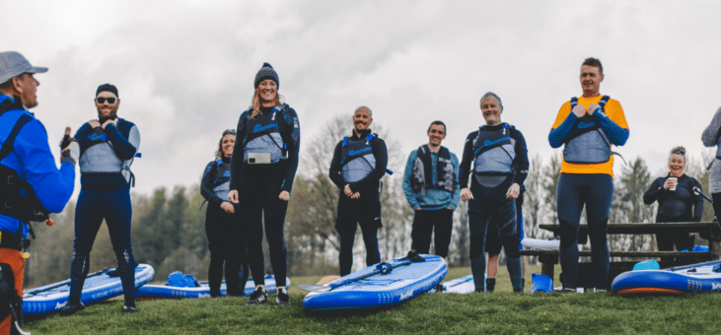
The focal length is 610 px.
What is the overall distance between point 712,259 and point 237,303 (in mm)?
6223

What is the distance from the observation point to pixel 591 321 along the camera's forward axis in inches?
208

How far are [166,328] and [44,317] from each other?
1.87 meters

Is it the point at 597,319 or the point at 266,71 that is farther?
the point at 266,71

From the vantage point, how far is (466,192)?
7052mm

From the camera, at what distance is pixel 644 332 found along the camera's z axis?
4.97 metres

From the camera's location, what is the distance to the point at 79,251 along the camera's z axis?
6.35 m

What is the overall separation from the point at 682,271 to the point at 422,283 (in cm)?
292

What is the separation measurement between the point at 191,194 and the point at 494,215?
53.9m

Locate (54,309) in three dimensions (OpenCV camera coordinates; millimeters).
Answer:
(-3562, 1663, 6892)

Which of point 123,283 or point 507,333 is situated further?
point 123,283

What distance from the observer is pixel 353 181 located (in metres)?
7.94

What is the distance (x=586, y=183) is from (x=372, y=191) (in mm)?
2651

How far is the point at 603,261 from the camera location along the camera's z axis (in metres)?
6.37

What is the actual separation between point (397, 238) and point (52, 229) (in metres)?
38.1

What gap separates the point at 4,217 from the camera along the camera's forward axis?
2861 mm

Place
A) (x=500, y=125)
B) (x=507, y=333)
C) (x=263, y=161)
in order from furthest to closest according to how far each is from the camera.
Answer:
(x=500, y=125), (x=263, y=161), (x=507, y=333)

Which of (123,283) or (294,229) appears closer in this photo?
(123,283)

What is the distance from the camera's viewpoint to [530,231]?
3869 cm

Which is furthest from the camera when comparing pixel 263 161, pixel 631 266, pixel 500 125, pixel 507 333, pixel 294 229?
pixel 294 229

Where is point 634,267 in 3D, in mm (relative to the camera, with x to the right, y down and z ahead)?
(3558, 1306, 8346)

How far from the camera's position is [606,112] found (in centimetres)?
606

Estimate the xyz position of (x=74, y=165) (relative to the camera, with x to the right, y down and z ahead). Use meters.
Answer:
(-1.53, -0.01, 3.16)
